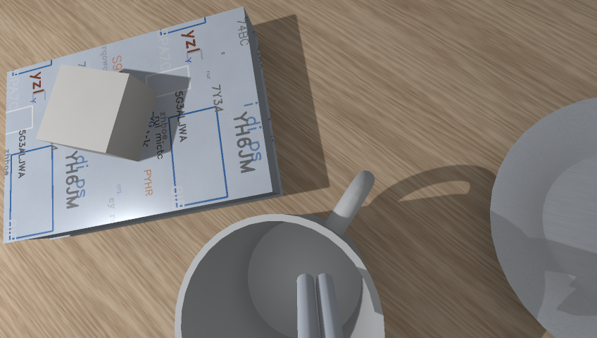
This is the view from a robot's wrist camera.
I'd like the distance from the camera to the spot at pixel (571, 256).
17.9 centimetres
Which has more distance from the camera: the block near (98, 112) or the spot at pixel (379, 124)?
the spot at pixel (379, 124)
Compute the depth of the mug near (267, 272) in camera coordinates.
20.5 centimetres
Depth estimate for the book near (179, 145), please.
19.8 centimetres
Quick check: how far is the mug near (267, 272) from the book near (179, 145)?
11.0 centimetres
